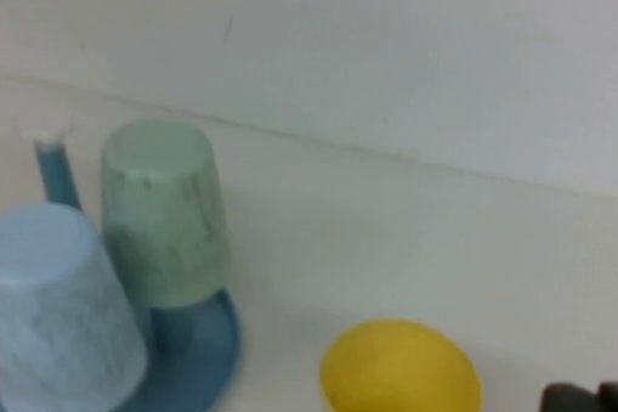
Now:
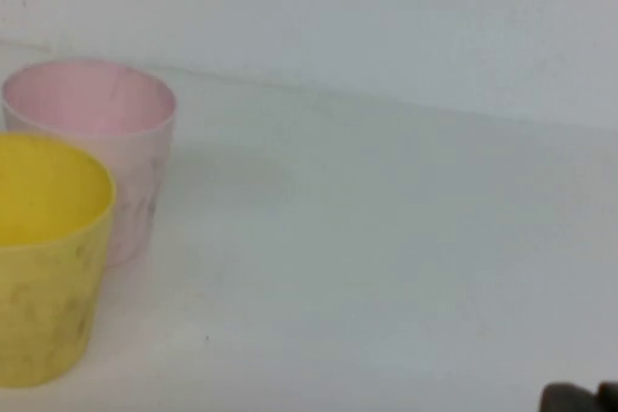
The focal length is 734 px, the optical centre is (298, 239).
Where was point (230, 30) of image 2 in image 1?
[578, 155]
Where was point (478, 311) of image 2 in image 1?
out of view
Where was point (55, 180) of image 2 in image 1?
[432, 363]
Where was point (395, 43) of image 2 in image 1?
out of view
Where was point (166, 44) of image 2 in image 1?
[513, 164]
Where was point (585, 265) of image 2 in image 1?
out of view
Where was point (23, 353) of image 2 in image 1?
out of view
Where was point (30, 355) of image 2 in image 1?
out of view
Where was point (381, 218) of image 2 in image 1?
out of view
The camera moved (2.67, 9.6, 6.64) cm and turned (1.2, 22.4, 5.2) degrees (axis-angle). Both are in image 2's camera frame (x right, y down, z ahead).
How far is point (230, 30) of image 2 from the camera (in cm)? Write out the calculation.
In image 1: (578, 155)
Lens distortion: small
Corrected for the turn = (578, 155) rotated by (-1.2, -22.4, -5.2) degrees = (271, 165)
Parallax in y = 165 − 30 = 135 px
Pixels from centre = 165 − 239 = -74 px
Depth = (focal length × move down − pixels from centre × move ahead) ÷ parallax = (734 × 9.6 − (-74) × 6.64) ÷ 135 = (7046.4 − (-491.36)) ÷ 135 = 7537.76 ÷ 135 = 55.8 cm
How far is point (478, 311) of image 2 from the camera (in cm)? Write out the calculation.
In image 1: out of view, so can't triangulate
Depth ≈ 40.4 cm
